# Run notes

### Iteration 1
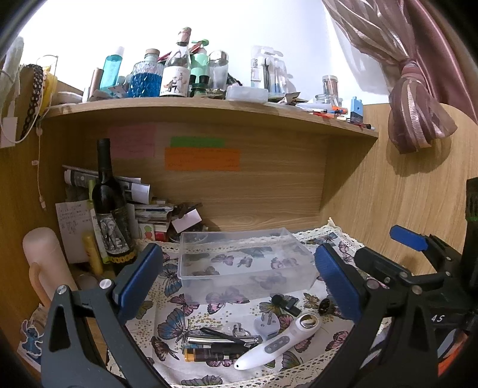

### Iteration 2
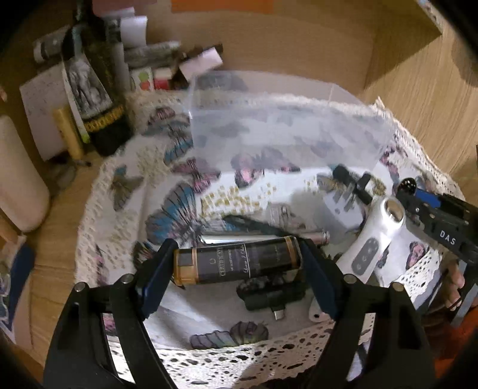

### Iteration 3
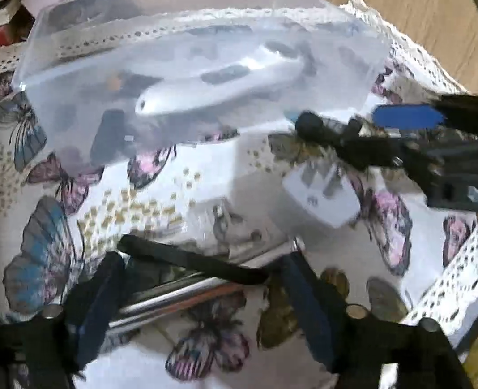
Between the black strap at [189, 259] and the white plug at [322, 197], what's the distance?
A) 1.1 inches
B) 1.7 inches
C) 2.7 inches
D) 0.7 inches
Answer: C
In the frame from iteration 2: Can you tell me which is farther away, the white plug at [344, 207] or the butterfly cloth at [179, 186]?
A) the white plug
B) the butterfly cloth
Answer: B
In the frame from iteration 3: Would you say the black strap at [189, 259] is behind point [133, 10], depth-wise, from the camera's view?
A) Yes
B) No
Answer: B
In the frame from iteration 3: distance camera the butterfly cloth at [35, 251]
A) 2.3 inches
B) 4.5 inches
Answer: B
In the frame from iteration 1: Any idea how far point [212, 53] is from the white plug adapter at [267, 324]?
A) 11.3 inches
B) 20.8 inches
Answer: B
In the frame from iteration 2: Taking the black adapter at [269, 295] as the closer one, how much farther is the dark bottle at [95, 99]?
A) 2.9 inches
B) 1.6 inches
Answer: B
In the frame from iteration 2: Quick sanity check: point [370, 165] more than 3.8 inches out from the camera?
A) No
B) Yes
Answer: B
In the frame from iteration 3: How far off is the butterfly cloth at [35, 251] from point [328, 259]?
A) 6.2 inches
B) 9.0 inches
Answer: A
